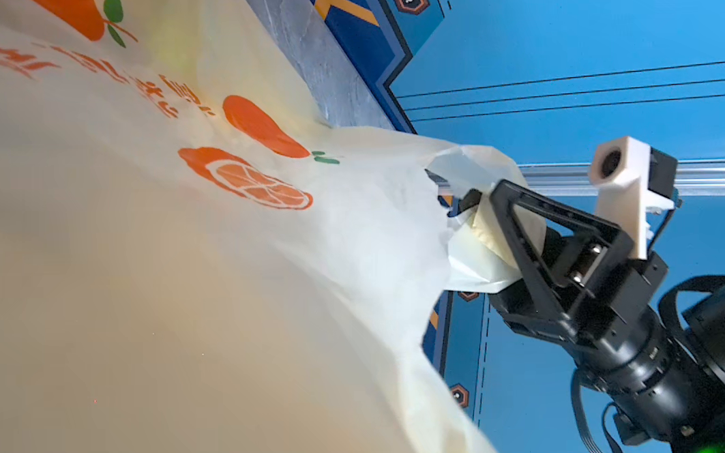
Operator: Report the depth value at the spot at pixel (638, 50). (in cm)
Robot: Its depth is about 55.0 cm.
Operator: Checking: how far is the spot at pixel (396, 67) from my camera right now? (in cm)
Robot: Around 66.9 cm.
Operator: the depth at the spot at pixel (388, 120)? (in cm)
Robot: The depth is 75.5 cm.
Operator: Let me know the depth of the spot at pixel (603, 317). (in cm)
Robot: Estimated at 26.5 cm.
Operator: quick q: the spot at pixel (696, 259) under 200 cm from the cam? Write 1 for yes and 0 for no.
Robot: 1
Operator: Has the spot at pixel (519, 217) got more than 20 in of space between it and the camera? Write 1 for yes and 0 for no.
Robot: 0
